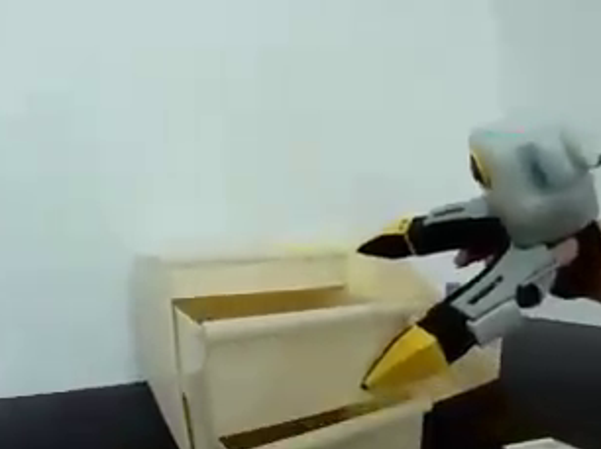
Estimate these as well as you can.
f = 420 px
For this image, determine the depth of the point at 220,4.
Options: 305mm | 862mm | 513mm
513mm

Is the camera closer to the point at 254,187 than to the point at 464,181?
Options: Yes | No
Yes

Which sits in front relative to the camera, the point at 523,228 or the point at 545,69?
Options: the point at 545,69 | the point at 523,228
the point at 523,228

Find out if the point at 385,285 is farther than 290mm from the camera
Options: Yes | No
Yes

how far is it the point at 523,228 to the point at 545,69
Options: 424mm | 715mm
715mm

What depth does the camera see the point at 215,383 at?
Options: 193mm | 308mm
193mm

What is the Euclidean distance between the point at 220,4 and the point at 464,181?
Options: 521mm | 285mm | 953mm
521mm

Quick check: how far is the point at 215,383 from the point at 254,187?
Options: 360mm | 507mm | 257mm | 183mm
360mm

